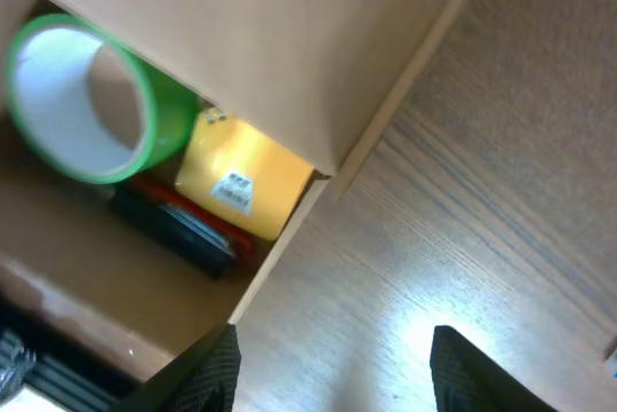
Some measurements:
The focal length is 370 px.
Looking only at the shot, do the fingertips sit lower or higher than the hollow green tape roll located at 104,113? The fingertips are lower in the shot.
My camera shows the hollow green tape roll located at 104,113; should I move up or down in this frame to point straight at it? Up, as the camera sees it.
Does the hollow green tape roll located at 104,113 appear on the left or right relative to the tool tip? Looks like left.
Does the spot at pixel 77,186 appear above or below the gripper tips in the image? In the image, the spot at pixel 77,186 is above the gripper tips.
